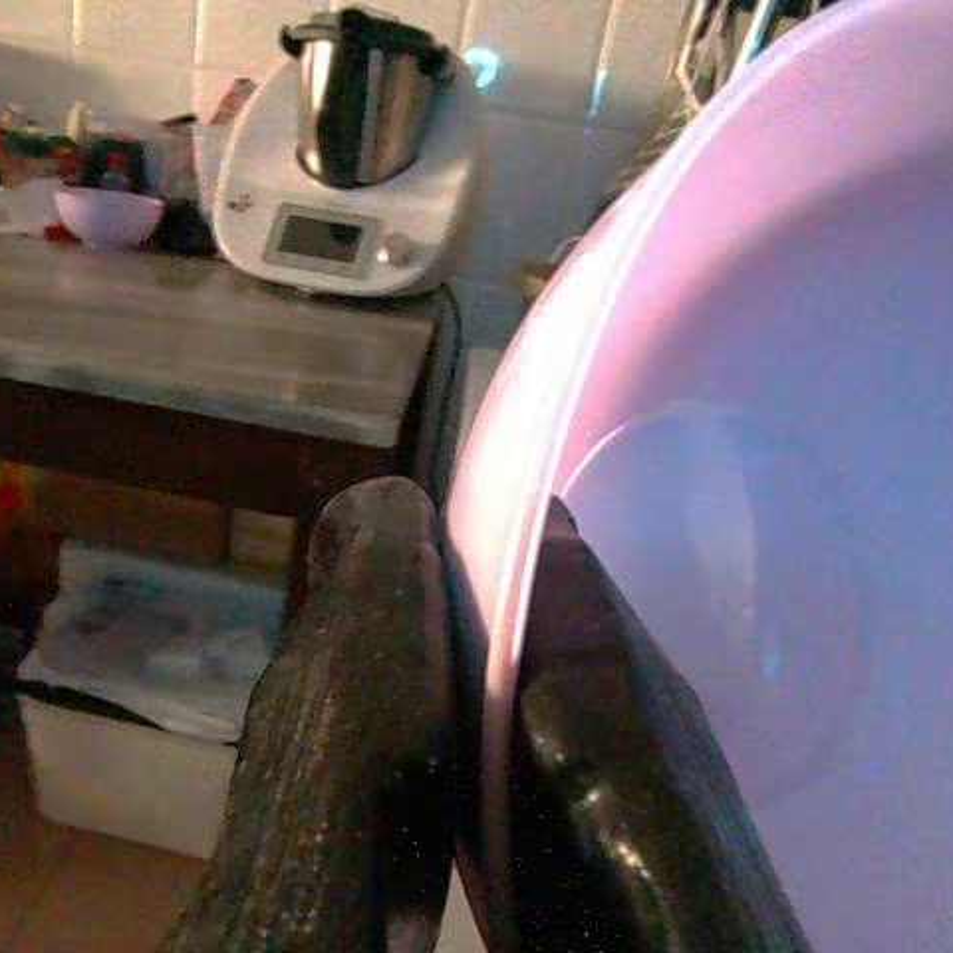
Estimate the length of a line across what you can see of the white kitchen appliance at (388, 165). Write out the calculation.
True size: about 29.7 cm
Edge pixels: (237, 126), (477, 189)
Apparent size = sqrt((477 - 237)^2 + (189 - 126)^2) = 248 px
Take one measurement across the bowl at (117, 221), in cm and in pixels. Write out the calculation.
True size: about 11.7 cm
Edge pixels: (60, 215), (155, 225)
Apparent size = sqrt((155 - 60)^2 + (225 - 215)^2) = 96 px
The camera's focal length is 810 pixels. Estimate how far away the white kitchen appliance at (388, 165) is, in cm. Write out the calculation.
Depth = focal length * true size / apparent size = 810 * 29.7 / 248 = 97.0 cm
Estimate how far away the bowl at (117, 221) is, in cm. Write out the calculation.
Depth = focal length * true size / apparent size = 810 * 11.7 / 96 = 98.7 cm
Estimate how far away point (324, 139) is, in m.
0.90
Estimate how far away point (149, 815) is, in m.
1.01
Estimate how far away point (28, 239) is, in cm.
102.7
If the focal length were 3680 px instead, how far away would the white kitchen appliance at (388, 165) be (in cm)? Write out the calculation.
Depth = focal length * true size / apparent size = 3680 * 29.7 / 248 = 440.7 cm
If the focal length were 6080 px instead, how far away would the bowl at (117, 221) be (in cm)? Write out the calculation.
Depth = focal length * true size / apparent size = 6080 * 11.7 / 96 = 741.0 cm
